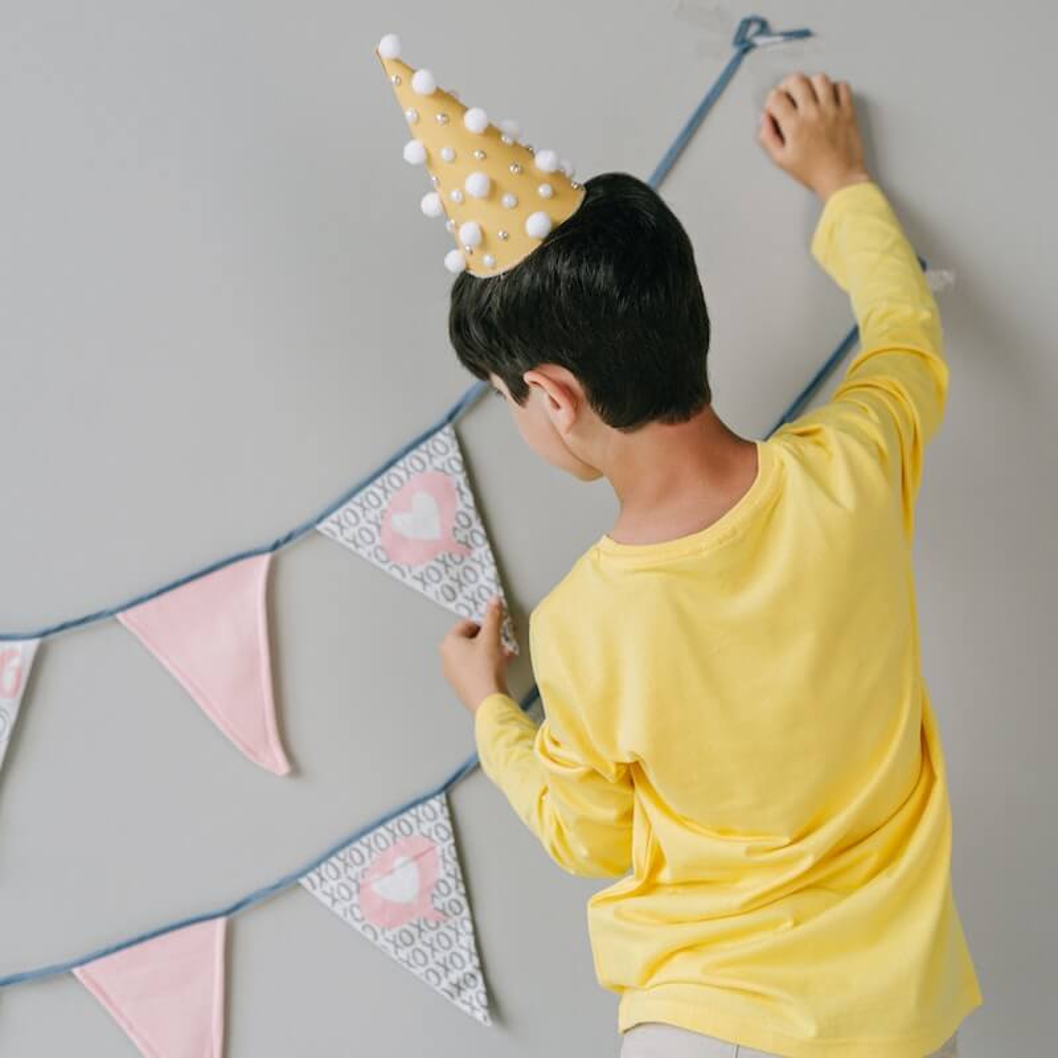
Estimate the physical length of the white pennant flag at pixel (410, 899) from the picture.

0.19 metres

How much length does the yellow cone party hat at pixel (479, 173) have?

0.17 metres

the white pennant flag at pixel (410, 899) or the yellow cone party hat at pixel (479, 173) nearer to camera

The yellow cone party hat

